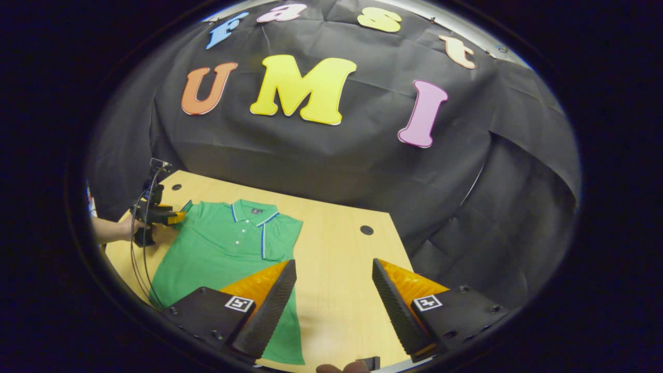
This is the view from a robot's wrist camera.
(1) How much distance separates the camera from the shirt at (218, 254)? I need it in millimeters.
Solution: 347mm, roughly.
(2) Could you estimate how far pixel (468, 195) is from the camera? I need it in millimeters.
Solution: It's roughly 623mm from the lens.
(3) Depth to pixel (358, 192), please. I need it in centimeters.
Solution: The depth is 69cm.
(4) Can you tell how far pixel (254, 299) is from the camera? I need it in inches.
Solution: 3in, roughly.
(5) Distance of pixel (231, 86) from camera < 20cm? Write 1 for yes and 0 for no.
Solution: 0
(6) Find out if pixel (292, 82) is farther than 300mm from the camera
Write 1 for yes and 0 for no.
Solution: 1
